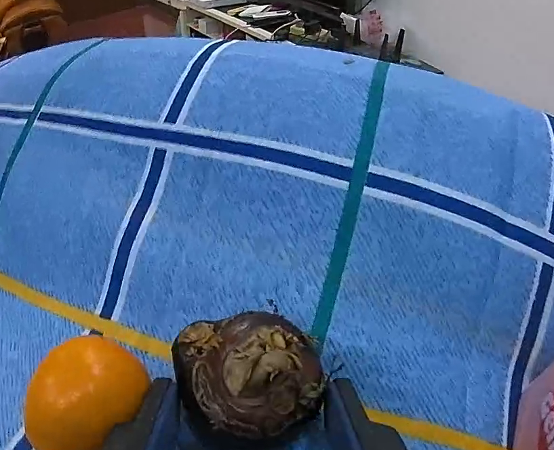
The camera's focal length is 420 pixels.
the surface at (62,379)-to-surface at (60,249) depth gap (cm) = 6.3
point-to-point distance the surface at (26,201)–the surface at (61,27) (cm) = 319.2
depth at the surface at (85,293) (cm) = 14.9
depth reading for the surface at (427,95) (cm) = 15.3
Distance (the surface at (145,101), the surface at (85,293)) (cm) = 8.6
the surface at (60,249) to the surface at (427,95) straight line (cm) = 16.1
viewer distance to the surface at (61,27) (cm) = 256.8
estimated depth of the surface at (26,201) (cm) = 16.5
